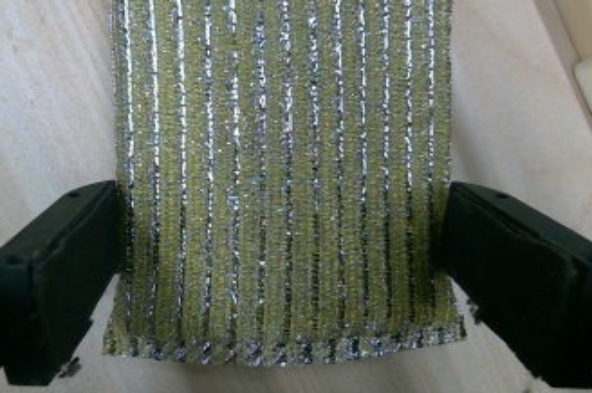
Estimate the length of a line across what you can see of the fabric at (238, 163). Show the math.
Real size: about 7.3 cm
Edge pixels: (120, 163), (448, 163)
Size in pixels = 448 - 120 = 328 px
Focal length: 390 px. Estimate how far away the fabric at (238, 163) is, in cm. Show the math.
Distance from the camera = focal length * real size / size in pixels = 390 * 7.3 / 328 = 8.7 cm
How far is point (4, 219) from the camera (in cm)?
10.6
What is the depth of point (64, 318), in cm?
6.6
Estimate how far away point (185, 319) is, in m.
0.085
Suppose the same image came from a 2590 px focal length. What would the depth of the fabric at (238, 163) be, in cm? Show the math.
Distance from the camera = focal length * real size / size in pixels = 2590 * 7.3 / 328 = 57.6 cm
